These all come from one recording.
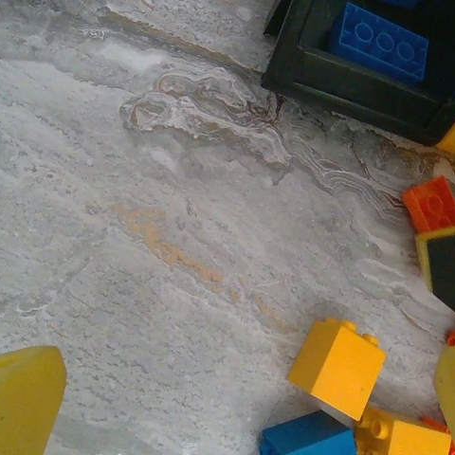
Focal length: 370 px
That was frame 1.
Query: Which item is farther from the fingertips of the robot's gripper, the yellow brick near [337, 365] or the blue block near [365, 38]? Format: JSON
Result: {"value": "blue block"}
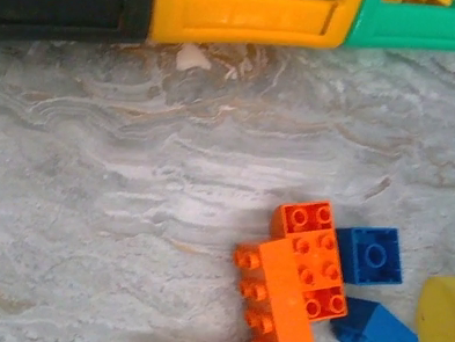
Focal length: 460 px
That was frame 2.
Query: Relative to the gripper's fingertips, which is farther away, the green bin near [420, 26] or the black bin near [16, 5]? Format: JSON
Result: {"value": "green bin"}
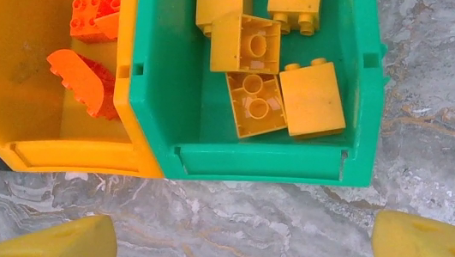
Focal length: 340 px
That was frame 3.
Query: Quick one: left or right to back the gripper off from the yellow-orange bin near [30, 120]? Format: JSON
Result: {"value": "right"}
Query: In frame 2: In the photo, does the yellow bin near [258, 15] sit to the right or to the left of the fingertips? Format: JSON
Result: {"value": "right"}
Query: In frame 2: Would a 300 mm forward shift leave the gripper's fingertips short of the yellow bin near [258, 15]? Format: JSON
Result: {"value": false}
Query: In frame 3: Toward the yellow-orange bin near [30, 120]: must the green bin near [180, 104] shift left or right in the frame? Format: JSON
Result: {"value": "left"}
